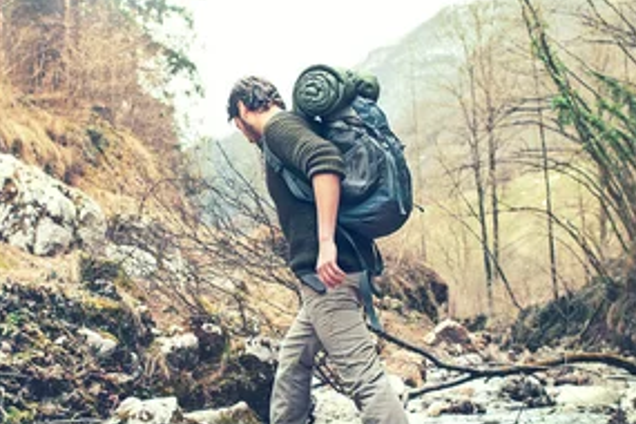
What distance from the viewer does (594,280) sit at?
2238 centimetres

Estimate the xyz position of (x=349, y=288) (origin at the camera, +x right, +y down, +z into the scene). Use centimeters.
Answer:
(14, 36, 547)

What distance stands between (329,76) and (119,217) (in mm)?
12187

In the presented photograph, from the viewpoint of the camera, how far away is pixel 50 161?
1966 cm

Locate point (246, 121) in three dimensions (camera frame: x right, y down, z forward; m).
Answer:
(-0.35, -0.44, 5.72)

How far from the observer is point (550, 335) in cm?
2208

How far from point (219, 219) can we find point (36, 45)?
1576 cm

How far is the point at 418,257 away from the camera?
88.7 ft

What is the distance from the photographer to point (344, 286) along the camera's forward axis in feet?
17.9

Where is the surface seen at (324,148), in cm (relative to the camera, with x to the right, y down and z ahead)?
(3, -28, 528)

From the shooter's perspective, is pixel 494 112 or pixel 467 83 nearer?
pixel 494 112

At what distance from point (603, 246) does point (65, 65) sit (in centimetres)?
1117

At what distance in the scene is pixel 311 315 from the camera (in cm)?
554

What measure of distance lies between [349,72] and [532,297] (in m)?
26.0

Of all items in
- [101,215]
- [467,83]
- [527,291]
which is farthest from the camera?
[467,83]

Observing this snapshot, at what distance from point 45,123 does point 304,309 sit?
16.1 m

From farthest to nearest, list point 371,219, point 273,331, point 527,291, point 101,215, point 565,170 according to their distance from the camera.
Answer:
point 527,291
point 565,170
point 101,215
point 273,331
point 371,219

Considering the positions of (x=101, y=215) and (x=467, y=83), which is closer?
(x=101, y=215)

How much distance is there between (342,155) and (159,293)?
8768mm

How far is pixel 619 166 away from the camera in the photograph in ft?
63.9

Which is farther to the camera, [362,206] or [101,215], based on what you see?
[101,215]

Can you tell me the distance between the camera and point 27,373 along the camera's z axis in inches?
417

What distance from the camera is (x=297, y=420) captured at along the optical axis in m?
5.82
